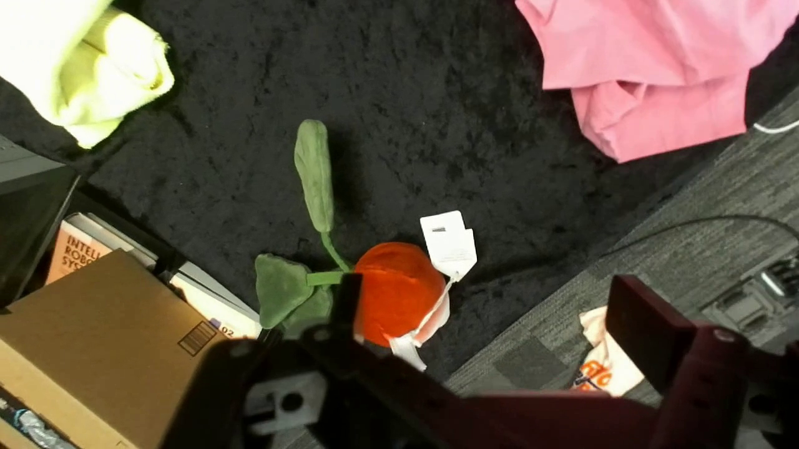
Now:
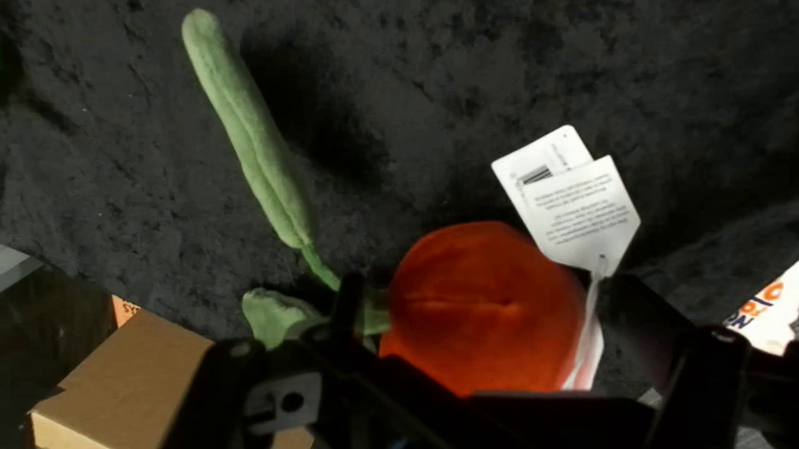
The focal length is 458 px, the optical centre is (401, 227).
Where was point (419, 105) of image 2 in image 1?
[394, 181]
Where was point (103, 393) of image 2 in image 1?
[43, 323]
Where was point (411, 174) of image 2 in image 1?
[379, 213]
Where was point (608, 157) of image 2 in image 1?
[471, 229]
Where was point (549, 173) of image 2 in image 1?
[444, 230]
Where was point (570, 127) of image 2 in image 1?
[459, 212]
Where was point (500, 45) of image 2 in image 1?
[437, 168]
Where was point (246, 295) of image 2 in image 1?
[260, 255]
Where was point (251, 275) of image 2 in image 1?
[265, 245]
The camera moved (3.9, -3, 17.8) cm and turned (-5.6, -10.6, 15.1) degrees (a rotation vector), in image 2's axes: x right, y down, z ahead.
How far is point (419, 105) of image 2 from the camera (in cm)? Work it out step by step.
In image 1: (394, 181)
Lens distortion: small
With the camera's turn undone = (394, 181) rotated by (5.6, 10.6, -15.1) degrees = (461, 127)
Shift in x = 461 - 419 = 42 px
Pixels from centre = 461 - 401 = 60 px
Depth = (focal length * move right - pixels from centre * move ahead) / shift = (458 * 3.9 - 60 * 17.8) / 42 = (1786.2 - 1068) / 42 = 718.2 / 42 = 17.1 cm
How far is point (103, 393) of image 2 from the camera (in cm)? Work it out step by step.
In image 1: (43, 323)
Lens distortion: small
With the camera's turn undone = (43, 323) rotated by (5.6, 10.6, -15.1) degrees = (194, 338)
Shift in x = 194 - 103 = 91 px
Pixels from centre = 194 - 401 = -207 px
Depth = (focal length * move right - pixels from centre * move ahead) / shift = (458 * 3.9 - (-207) * 17.8) / 91 = (1786.2 - (-3684.6)) / 91 = 5470.8 / 91 = 60.1 cm
